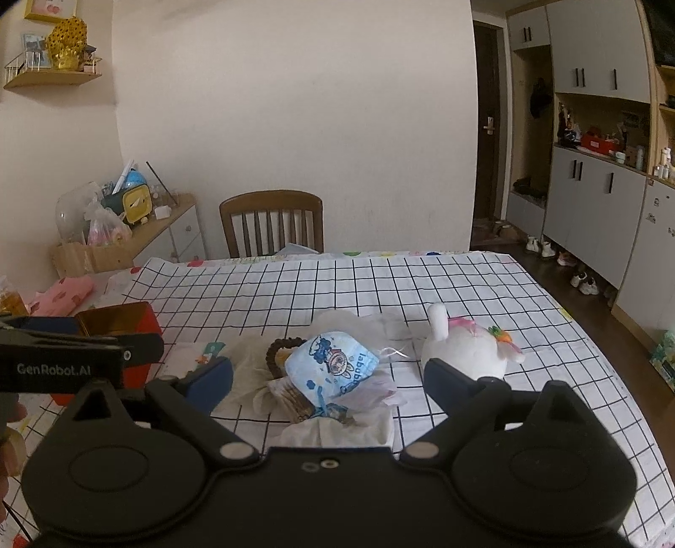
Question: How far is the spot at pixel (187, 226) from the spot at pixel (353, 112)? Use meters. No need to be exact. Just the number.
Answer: 0.82

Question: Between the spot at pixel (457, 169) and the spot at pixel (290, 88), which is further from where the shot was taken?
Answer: spot at pixel (457, 169)

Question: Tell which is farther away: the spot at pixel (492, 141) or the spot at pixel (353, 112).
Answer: spot at pixel (492, 141)

